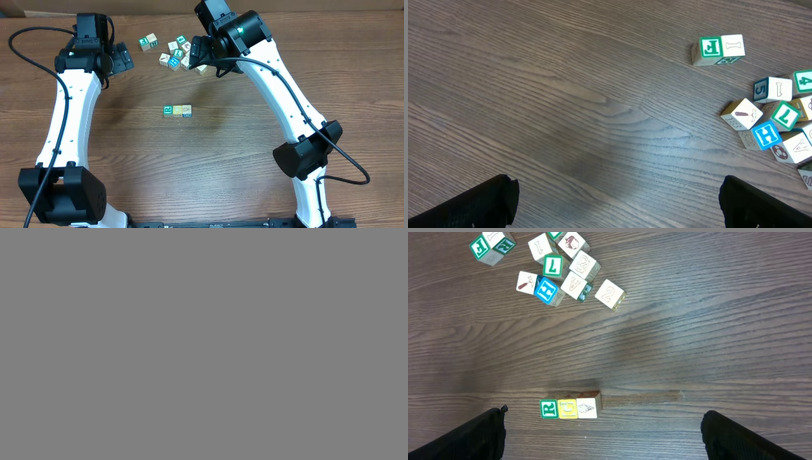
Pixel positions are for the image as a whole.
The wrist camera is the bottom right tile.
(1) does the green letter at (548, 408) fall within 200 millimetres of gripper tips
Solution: nope
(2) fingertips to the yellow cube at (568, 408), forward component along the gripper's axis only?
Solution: 168 millimetres
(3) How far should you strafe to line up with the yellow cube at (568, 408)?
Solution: left 62 millimetres
